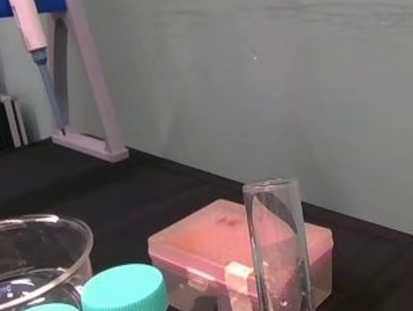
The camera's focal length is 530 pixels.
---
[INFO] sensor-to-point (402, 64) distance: 72.4 cm
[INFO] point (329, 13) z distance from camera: 79.1 cm
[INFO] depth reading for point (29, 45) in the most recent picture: 67.3 cm
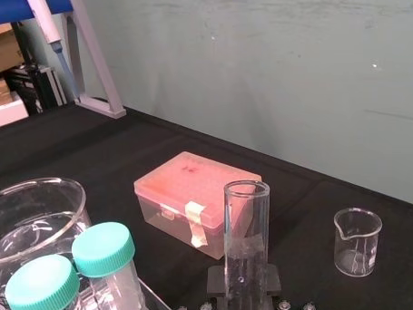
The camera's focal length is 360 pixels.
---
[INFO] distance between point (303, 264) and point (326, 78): 47.6 cm
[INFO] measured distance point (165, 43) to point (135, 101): 33.6 cm
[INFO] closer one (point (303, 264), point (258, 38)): point (303, 264)
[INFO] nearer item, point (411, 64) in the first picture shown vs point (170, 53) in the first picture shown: point (411, 64) in the first picture shown
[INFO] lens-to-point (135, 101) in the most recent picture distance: 130.2 cm
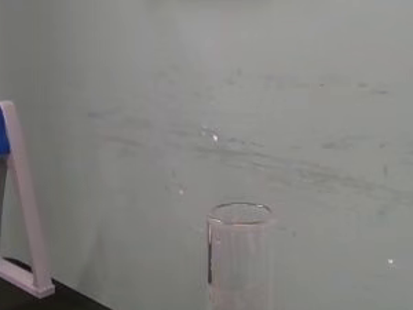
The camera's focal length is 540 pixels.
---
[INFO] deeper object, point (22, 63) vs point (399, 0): point (22, 63)
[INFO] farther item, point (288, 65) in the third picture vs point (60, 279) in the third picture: point (60, 279) in the third picture
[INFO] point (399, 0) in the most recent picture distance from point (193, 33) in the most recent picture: 36.0 cm
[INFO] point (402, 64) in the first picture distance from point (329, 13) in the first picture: 14.3 cm
